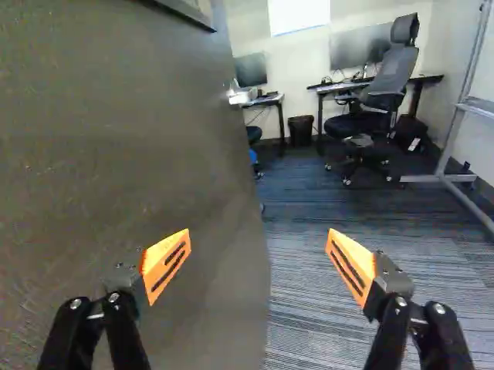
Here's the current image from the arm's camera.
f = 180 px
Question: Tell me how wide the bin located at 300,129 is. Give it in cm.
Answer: 31 cm

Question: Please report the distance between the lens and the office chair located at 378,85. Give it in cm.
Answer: 157 cm

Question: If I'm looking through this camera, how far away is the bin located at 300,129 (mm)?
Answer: 2655 mm

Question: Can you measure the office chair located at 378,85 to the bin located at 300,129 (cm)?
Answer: 116 cm

